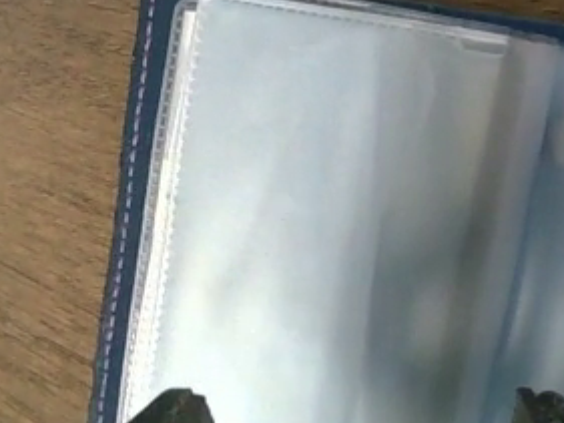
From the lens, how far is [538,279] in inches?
4.02

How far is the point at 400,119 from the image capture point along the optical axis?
0.111 metres

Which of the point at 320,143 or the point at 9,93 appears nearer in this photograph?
the point at 320,143

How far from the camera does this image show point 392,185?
0.370 ft

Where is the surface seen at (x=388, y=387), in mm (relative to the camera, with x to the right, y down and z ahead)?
(16, 26, 116)

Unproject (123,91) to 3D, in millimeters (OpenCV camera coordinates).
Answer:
(-30, -23, 153)

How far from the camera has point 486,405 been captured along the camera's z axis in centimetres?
10.8

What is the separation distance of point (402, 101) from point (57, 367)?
101 mm

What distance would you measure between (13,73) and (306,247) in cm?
8.5

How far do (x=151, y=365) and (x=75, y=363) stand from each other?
3.0 cm

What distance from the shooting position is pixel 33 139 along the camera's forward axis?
0.556 feet

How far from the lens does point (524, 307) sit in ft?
0.340

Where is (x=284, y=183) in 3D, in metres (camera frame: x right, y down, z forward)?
(0.001, -0.005, 0.125)

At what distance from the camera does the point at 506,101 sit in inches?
4.03

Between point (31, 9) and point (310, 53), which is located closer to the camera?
point (310, 53)

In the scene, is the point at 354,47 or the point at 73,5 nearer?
the point at 354,47

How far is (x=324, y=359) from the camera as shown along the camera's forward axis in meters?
0.122

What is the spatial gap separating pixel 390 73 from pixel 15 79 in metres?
0.094

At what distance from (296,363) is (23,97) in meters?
0.087

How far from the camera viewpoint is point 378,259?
11.5cm

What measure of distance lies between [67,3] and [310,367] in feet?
0.294
